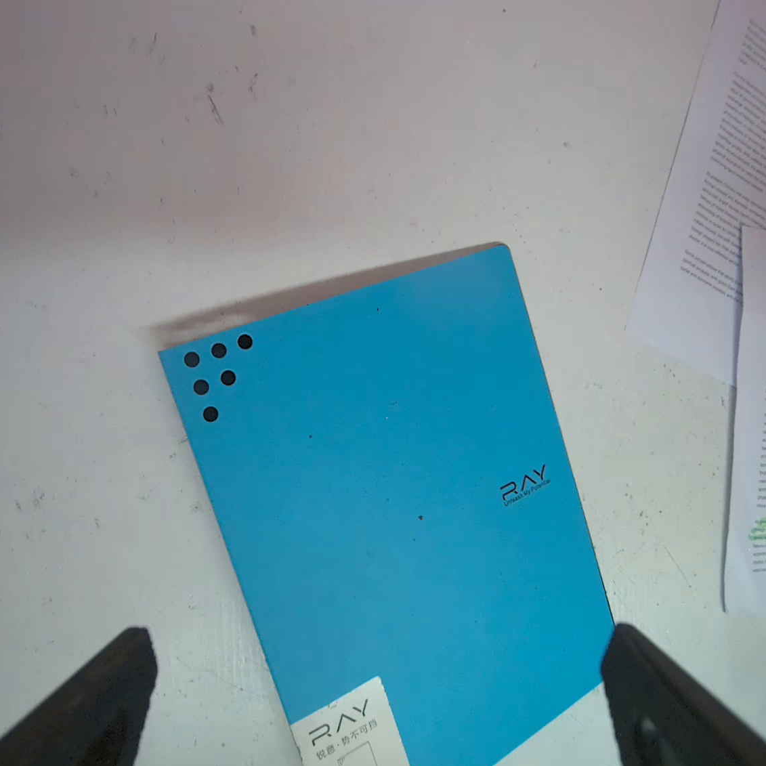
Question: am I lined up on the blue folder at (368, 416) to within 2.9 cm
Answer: No

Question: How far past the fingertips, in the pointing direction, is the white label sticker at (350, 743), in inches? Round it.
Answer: About 4 in.

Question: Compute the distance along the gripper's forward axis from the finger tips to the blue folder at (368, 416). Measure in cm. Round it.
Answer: About 18 cm.

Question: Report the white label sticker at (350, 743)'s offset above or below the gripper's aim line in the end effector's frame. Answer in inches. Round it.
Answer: 8 in down.

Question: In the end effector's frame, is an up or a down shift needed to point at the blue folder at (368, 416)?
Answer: Down.

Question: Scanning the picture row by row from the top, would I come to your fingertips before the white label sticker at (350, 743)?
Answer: Yes.

